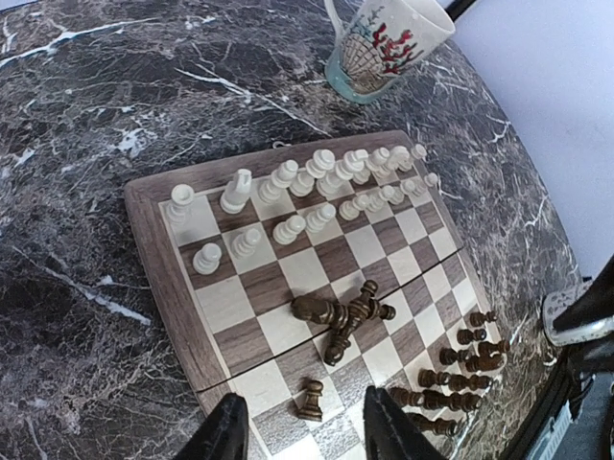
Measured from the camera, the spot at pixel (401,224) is 11 inches away.
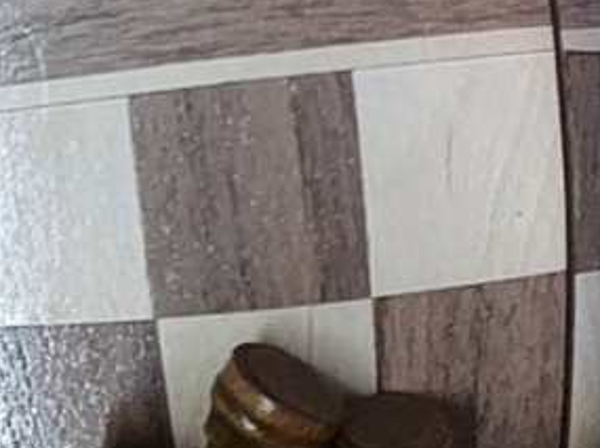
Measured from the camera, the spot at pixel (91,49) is 4 inches away.
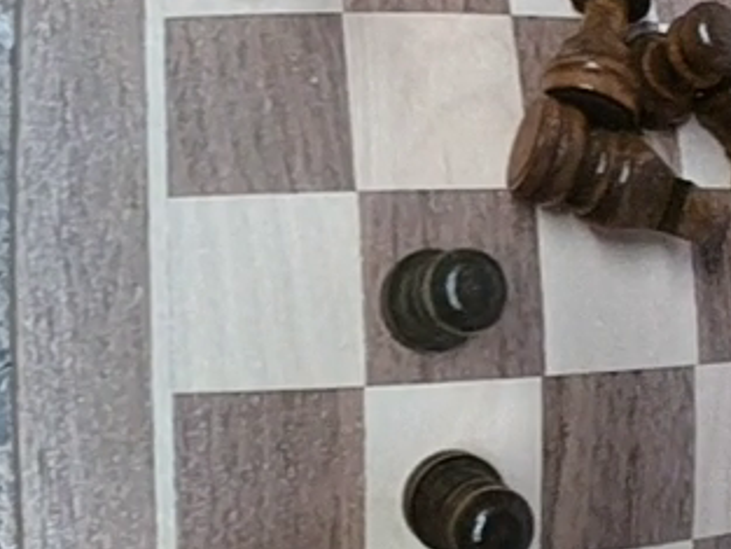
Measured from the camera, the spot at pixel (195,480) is 5 inches away.
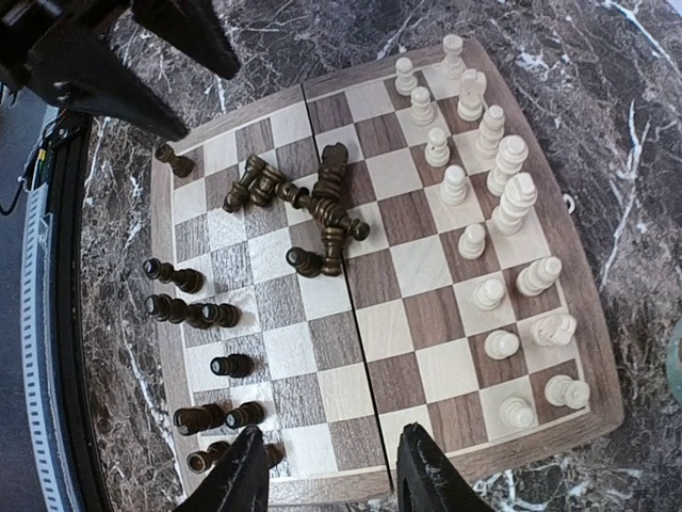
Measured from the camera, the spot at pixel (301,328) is 8 inches away.
